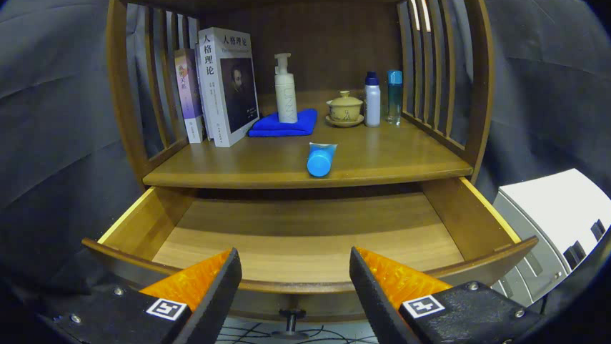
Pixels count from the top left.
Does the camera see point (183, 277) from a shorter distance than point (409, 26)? Yes
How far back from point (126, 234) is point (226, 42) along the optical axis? 12.1 centimetres
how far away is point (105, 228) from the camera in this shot 66.5 centimetres
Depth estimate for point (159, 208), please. 32.5 centimetres
